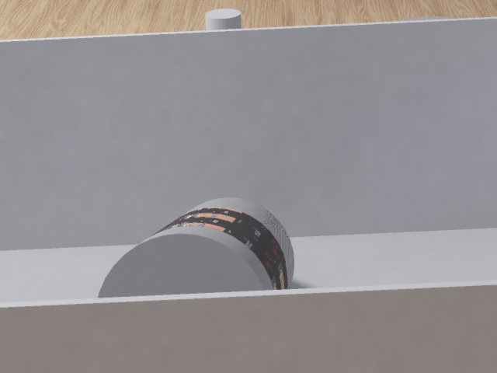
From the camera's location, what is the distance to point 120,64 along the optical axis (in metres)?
0.93

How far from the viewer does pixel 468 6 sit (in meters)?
1.55

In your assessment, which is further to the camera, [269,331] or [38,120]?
[38,120]

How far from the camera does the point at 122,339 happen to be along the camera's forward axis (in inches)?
22.44

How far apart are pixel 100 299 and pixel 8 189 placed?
1.396 ft

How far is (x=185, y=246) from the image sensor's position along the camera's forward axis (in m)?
0.63

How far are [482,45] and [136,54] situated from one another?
0.822ft

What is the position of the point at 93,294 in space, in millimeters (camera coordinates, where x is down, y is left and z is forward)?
(77, 111, 922)

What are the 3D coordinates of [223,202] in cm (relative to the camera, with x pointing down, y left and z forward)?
(1.0, 1.6, 82.3)

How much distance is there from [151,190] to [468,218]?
244 millimetres

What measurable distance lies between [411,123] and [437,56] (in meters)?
0.05

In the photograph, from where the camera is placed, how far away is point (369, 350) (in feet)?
1.88

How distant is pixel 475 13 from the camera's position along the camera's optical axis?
1524 millimetres

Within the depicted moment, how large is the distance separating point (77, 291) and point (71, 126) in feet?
0.40

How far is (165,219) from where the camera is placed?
0.98 metres

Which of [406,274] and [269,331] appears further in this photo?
[406,274]

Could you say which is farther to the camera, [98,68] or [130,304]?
[98,68]

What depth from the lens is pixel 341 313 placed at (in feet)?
1.86

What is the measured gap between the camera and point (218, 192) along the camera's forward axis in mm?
975

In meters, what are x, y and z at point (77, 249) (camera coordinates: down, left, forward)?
(0.049, 0.132, 0.988)

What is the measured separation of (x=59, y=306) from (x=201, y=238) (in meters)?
0.10
